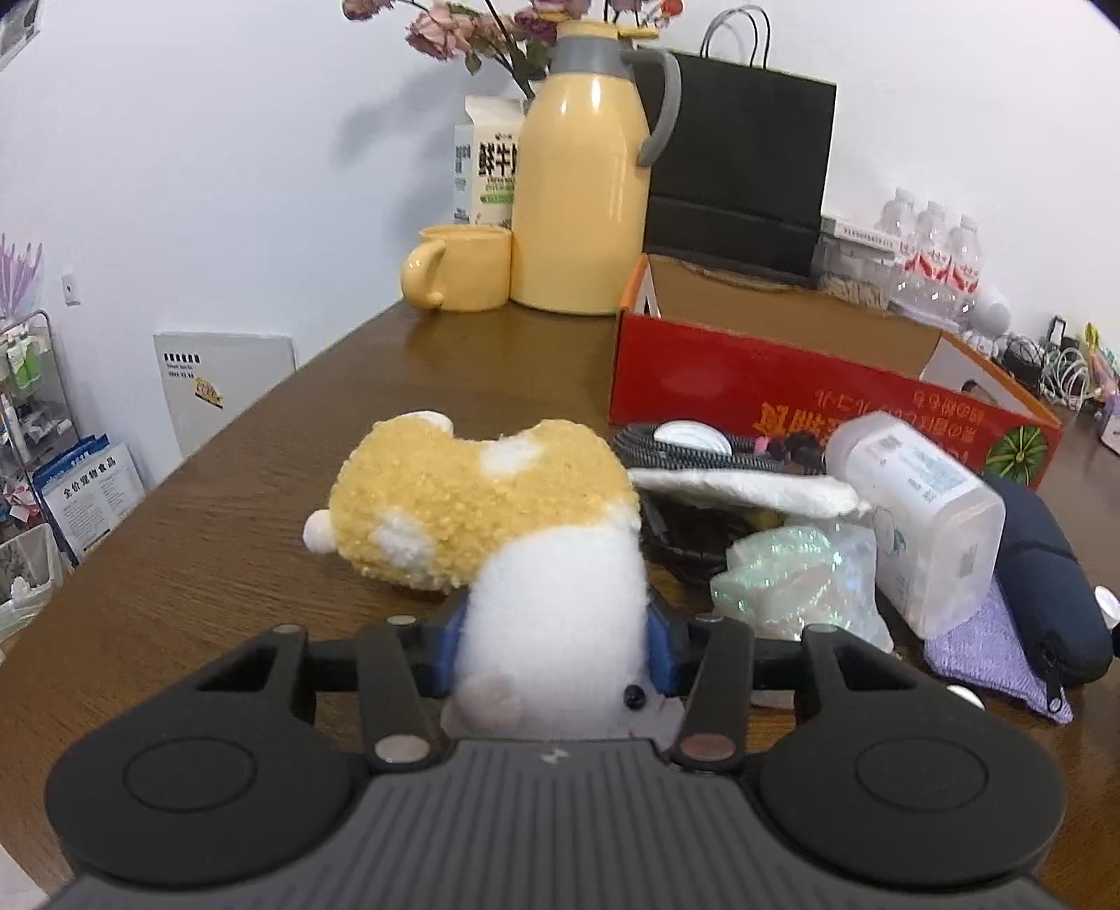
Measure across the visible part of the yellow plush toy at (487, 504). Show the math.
Actual size ≈ 8.6 cm
Endpoints: (331, 494), (637, 514)
Size in the image = sqrt((637 - 331)^2 + (514 - 494)^2) = 307 px
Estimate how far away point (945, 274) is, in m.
0.575
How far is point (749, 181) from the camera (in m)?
0.534
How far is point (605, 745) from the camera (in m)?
0.061
